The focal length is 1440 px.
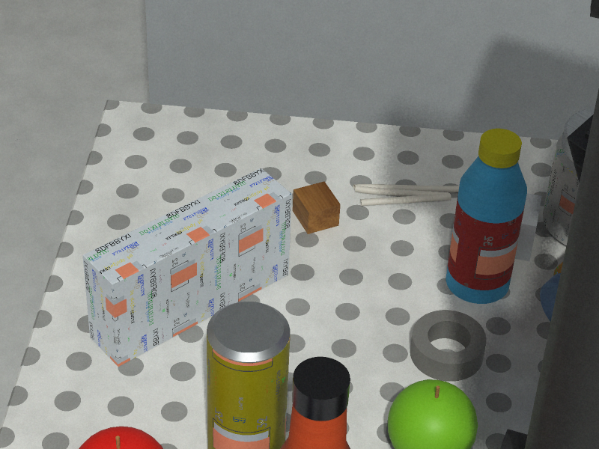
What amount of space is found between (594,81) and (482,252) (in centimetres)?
50.6

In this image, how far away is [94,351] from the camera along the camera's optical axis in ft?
3.517

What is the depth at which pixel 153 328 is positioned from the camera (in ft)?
3.484

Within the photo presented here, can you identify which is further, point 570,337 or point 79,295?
point 79,295

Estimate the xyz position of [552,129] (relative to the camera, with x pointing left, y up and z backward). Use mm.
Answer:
(-277, 104, -1577)

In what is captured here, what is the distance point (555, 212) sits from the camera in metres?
1.162

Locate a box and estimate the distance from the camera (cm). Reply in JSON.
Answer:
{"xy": [187, 266], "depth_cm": 104.7}

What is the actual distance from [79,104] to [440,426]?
4.833ft

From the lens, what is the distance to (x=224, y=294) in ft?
3.601

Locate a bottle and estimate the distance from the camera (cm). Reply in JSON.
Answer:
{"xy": [487, 220], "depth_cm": 106.5}

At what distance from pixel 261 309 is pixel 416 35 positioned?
65.8 cm

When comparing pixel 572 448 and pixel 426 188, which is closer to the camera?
pixel 572 448

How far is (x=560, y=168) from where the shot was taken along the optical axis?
1.137 meters

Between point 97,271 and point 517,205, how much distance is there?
0.310 m

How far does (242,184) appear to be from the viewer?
1.086 metres

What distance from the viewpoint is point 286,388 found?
940 millimetres

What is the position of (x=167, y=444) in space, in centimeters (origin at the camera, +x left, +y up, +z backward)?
(9.3, -15.4, -101.0)

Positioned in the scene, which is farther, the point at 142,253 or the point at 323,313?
the point at 323,313

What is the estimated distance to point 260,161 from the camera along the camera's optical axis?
4.076 feet
